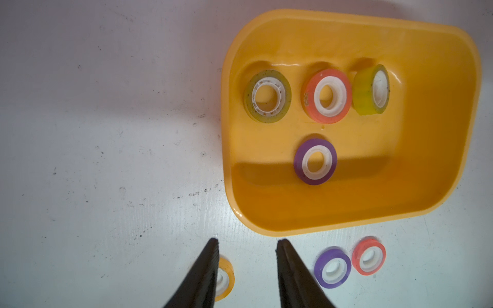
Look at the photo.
If every pixel's y were replaced by height minus y, which side would the coral-orange tape roll at <328, 96> land on, left or right?
Right.
If this photo were placed immediately to the left of another photo, would the coral-orange tape roll at <328, 96> be closer to the join than to this photo's outer edge?
Yes.
